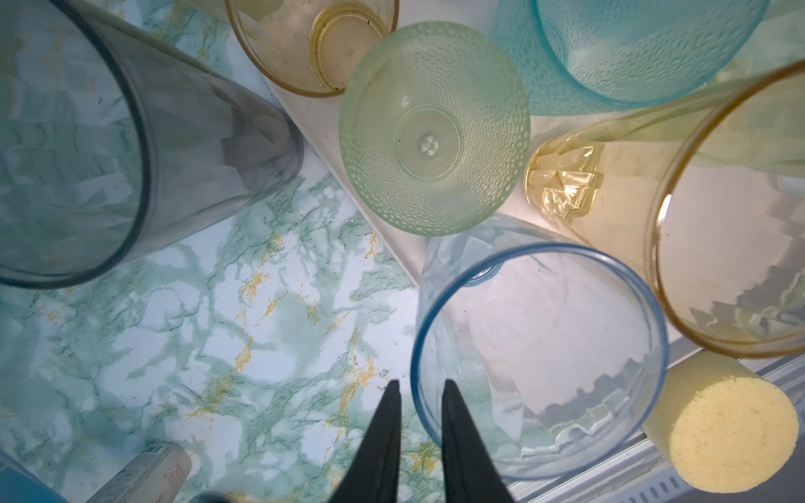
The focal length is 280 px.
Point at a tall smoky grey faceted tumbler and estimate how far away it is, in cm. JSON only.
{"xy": [197, 133], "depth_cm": 9.5}
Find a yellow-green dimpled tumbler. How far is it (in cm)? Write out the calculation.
Pixel: (434, 131)
Opposite edges: (339, 128), (529, 128)
Span in pixels = 529 - 339 = 190 px
True span ≈ 7.5 cm
Depth = focal length * true span / span in pixels = 280 * 7.5 / 190 = 11.1 cm
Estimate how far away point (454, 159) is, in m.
0.116
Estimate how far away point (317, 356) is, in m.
0.253
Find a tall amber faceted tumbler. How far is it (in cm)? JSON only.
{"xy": [675, 159], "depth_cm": 7.7}
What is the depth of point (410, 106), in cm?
11.0
